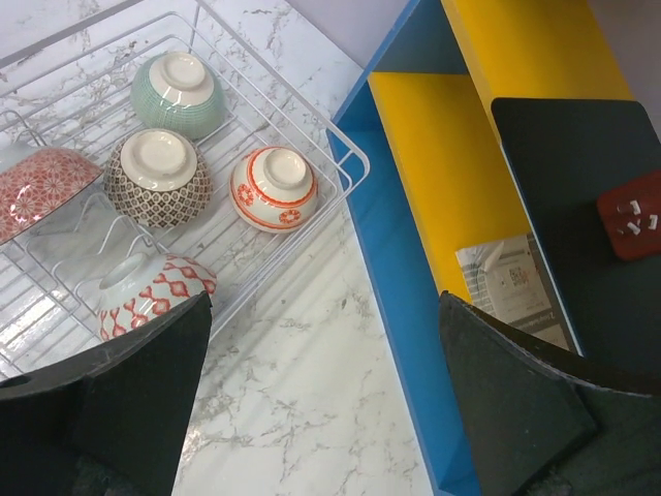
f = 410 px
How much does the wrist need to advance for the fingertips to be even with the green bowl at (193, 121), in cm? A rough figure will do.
34cm.
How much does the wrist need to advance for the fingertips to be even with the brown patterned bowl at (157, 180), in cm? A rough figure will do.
23cm.
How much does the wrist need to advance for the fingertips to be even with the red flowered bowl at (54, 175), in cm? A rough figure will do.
18cm.
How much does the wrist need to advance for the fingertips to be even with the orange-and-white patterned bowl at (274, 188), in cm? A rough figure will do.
26cm.
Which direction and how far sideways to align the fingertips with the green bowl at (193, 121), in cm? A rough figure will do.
Left by 15cm.
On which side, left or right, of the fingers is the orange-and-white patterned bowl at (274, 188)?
Left.
